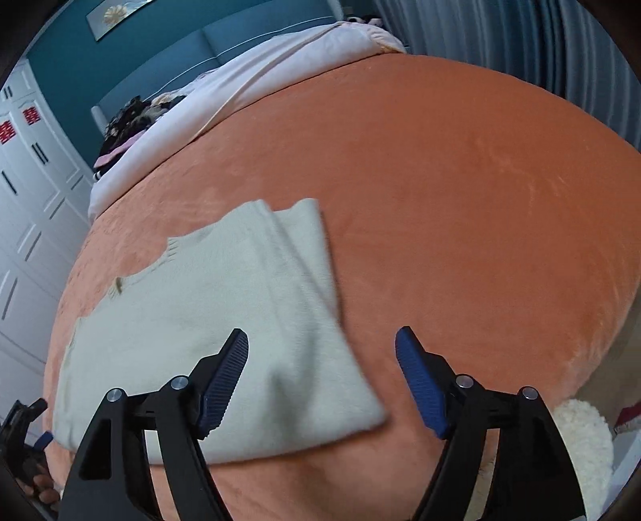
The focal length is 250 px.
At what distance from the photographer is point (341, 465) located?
4.88 inches

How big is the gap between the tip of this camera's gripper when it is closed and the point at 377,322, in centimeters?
6.3

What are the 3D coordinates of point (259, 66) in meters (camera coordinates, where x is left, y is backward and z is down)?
(0.272, -0.767, -0.867)

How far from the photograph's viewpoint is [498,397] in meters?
0.064

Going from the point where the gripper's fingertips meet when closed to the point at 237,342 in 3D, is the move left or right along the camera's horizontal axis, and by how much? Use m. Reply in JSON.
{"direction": "left", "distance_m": 0.040}

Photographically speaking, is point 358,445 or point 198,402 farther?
point 358,445

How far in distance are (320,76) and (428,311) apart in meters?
1.075

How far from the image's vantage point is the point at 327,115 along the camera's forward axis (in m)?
0.461

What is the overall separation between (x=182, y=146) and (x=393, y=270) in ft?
3.118

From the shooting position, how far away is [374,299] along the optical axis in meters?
0.190

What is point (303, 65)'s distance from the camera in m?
0.810

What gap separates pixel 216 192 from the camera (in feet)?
1.262

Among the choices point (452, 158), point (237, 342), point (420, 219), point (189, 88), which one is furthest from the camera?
point (189, 88)

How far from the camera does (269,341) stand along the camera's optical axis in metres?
0.171

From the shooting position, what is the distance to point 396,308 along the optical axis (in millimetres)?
180

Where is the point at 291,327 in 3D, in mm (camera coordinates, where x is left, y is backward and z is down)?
(22, -169, 40)

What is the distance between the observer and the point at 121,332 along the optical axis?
0.242 m

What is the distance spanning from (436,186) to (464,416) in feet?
0.799

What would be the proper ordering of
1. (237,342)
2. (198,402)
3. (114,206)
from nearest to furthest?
1. (198,402)
2. (237,342)
3. (114,206)

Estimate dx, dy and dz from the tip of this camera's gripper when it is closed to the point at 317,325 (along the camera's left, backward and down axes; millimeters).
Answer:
(5, -38, 2)

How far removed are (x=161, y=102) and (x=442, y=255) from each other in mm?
1467

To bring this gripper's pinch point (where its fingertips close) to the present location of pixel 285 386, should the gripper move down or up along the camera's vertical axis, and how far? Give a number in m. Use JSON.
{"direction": "down", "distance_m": 0.039}

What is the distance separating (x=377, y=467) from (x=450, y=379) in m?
0.096

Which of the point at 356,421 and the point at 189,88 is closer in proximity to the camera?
the point at 356,421

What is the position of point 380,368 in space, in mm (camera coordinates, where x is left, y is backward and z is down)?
(-39, -158, 68)

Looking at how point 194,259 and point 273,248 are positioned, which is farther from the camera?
point 194,259

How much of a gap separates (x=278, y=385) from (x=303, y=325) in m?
0.045
